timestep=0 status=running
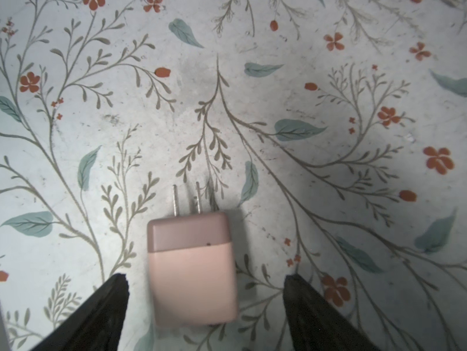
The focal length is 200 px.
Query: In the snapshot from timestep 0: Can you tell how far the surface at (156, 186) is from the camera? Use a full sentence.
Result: The distance from the camera to the surface at (156, 186) is 12 centimetres.
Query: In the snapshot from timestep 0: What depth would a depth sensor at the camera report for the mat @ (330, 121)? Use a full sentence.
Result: As far as I can tell, the mat @ (330, 121) is 13 centimetres from the camera.
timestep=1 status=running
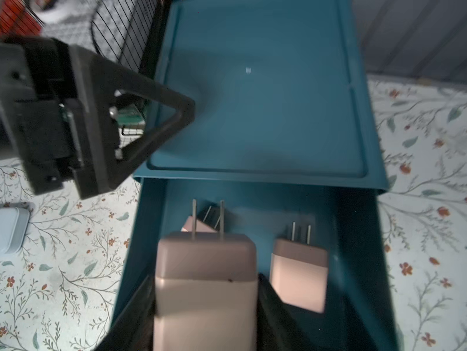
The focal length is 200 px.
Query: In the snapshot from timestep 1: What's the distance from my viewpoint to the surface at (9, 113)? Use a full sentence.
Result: The distance between the lens and the surface at (9, 113) is 7 centimetres.
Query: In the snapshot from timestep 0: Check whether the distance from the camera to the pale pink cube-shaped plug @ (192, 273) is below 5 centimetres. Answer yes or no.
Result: No
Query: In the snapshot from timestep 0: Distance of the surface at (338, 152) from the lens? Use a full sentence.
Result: As far as I can tell, the surface at (338, 152) is 13 centimetres from the camera.
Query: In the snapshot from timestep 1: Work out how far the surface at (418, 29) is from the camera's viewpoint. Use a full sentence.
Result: In camera coordinates, the surface at (418, 29) has a depth of 36 centimetres.
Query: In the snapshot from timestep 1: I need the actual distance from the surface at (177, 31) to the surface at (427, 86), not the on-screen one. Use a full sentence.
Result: The distance separating the surface at (177, 31) and the surface at (427, 86) is roughly 49 centimetres.
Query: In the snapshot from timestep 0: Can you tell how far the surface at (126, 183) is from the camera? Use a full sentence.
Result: The z-distance from the camera to the surface at (126, 183) is 12 centimetres.
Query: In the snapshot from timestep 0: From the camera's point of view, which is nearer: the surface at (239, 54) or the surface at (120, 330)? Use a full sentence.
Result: Of the surface at (239, 54) and the surface at (120, 330), the one in front from the camera's view is the surface at (120, 330).
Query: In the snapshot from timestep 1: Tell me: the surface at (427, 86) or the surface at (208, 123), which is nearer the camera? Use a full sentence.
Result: Of the surface at (427, 86) and the surface at (208, 123), the camera is closer to the surface at (208, 123).
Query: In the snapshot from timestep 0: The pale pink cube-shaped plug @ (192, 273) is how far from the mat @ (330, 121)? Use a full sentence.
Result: The segment joining the mat @ (330, 121) and the pale pink cube-shaped plug @ (192, 273) has a length of 12 centimetres.
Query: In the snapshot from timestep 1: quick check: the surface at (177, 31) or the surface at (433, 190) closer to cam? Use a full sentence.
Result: The nearer to the camera, of the surface at (177, 31) and the surface at (433, 190), is the surface at (177, 31).
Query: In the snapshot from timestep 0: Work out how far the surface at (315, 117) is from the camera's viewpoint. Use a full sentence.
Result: The photo places the surface at (315, 117) at a depth of 13 centimetres.
